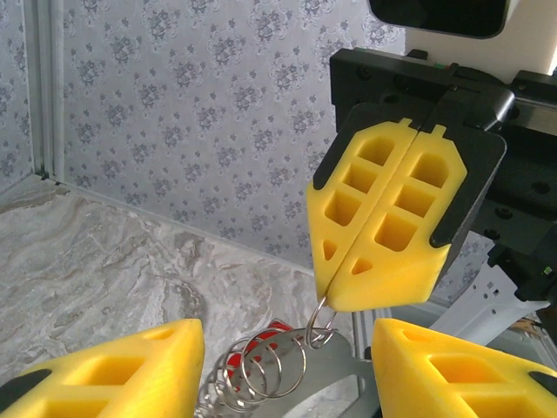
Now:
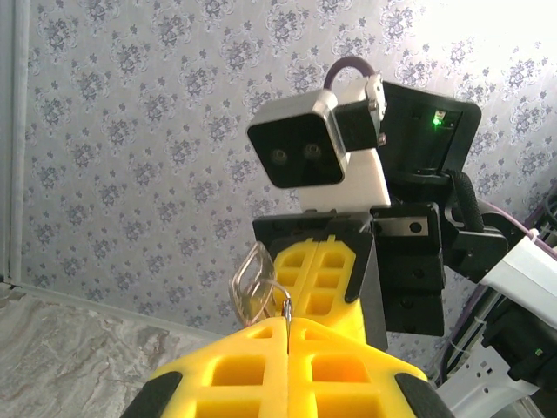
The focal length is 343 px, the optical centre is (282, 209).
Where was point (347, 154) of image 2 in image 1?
out of view
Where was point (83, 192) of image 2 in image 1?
[122, 92]
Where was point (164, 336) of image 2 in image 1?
[199, 242]
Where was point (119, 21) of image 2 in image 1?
out of view
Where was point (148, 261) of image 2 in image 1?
[185, 169]
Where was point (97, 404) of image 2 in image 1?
[139, 293]
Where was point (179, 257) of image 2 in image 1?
[217, 167]
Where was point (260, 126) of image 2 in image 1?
moved
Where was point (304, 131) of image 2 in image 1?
moved
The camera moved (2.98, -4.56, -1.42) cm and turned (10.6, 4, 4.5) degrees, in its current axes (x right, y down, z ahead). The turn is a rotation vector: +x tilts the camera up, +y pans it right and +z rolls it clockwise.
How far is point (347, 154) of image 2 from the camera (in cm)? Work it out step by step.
Match in image 1: out of view, so can't triangulate
Depth by eye ≈ 17.2 cm
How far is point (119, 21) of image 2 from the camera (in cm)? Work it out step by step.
Match in image 1: out of view, so can't triangulate
Depth by eye ≈ 54.7 cm
